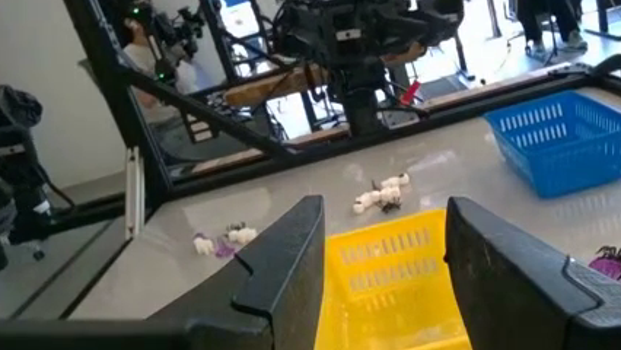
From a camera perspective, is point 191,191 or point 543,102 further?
point 191,191

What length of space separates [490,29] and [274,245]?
3.580 meters

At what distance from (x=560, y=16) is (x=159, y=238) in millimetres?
3381

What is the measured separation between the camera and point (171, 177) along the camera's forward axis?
32.78 inches

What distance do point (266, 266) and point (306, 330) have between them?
18 millimetres

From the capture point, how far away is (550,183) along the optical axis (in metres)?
0.436

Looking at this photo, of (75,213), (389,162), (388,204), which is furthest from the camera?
(75,213)

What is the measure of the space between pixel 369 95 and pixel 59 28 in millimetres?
3097

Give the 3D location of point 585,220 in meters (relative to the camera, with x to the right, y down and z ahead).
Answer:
(0.236, 0.040, 0.390)

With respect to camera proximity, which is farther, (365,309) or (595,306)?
(365,309)

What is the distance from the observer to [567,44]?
10.485 feet

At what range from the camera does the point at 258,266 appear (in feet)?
0.243

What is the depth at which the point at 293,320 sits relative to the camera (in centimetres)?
7.2

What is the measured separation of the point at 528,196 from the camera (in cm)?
45.5

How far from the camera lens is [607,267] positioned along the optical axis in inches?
12.98

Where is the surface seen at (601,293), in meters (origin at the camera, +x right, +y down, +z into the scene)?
(0.040, 0.016, 0.063)

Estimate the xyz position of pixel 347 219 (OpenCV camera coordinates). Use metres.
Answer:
(0.043, 0.049, 0.539)

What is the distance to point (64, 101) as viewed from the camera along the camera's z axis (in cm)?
330.6

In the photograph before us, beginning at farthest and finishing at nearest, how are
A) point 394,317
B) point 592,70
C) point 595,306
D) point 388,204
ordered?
point 592,70 > point 388,204 > point 394,317 > point 595,306

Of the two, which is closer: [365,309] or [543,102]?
[365,309]

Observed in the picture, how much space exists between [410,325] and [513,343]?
28.8 centimetres

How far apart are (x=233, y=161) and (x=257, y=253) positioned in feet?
2.522

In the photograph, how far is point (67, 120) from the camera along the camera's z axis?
334.2cm
